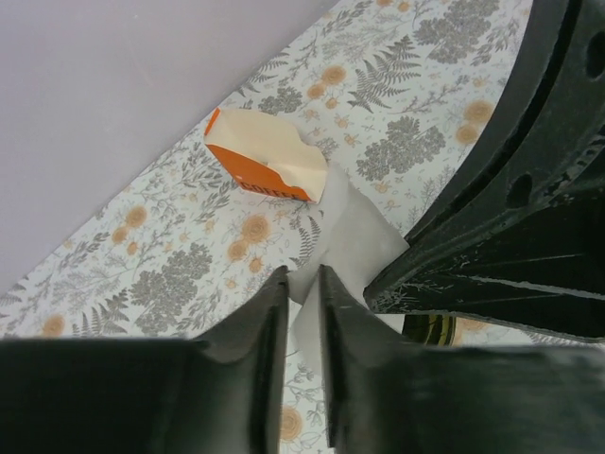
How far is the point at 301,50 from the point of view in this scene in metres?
0.654

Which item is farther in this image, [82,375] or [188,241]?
[188,241]

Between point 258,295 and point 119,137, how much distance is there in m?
0.574

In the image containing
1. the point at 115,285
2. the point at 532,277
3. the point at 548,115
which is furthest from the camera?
the point at 115,285

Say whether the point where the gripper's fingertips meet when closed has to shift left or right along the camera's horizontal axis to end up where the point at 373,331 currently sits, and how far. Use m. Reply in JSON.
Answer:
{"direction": "right", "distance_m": 0.017}

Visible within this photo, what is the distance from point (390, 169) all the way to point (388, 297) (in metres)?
0.417

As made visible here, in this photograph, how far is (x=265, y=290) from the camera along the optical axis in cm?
11.8

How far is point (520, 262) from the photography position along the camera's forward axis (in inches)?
4.52

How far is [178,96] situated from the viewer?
1.982ft

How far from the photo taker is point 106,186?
627 millimetres

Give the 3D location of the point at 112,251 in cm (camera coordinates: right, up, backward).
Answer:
(-32.4, -3.8, -60.8)

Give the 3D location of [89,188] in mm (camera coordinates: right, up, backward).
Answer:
(-362, 65, -608)

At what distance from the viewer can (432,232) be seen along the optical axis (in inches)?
4.94

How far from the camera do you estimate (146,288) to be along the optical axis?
567 mm

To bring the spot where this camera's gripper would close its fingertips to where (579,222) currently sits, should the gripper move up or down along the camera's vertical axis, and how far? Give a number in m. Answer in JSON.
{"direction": "up", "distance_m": 0.021}

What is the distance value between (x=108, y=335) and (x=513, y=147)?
0.609m

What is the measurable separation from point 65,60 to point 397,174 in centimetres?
46.1

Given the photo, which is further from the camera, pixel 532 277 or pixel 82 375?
pixel 532 277

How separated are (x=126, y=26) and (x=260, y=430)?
22.33 inches

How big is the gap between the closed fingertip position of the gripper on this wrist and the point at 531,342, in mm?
381

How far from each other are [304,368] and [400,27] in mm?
558

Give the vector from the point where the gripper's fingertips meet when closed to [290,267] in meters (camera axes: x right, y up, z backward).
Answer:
(-0.023, -0.035, -0.372)

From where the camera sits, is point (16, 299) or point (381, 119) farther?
point (16, 299)

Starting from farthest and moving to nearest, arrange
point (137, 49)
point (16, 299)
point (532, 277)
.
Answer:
1. point (16, 299)
2. point (137, 49)
3. point (532, 277)

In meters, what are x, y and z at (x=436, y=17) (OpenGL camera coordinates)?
(0.212, 0.348, -0.606)

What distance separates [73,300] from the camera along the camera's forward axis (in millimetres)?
594

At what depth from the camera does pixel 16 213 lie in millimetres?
552
